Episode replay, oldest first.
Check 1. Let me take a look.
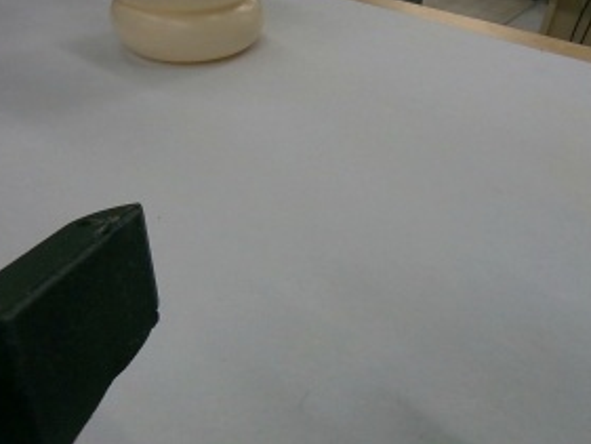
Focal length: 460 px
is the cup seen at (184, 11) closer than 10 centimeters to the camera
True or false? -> False.
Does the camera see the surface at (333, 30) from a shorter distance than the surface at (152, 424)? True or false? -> False.
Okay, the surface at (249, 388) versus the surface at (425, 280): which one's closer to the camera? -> The surface at (249, 388).
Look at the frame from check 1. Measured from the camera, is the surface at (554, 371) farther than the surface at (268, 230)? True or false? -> False.
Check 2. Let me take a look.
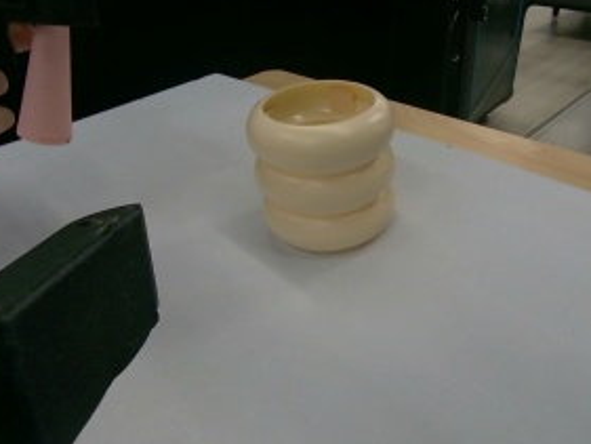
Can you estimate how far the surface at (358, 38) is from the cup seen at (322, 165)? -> Approximately 127.1 centimeters.
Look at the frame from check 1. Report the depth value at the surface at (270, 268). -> Approximately 17.4 centimeters.
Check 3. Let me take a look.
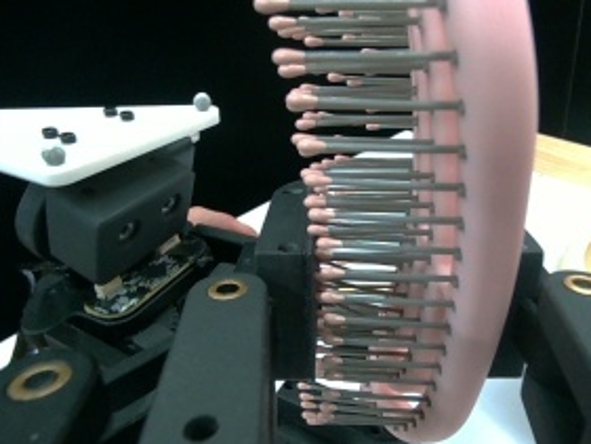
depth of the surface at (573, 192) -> Approximately 38.5 centimeters.
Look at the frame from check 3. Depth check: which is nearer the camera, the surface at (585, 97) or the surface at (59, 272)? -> The surface at (59, 272).
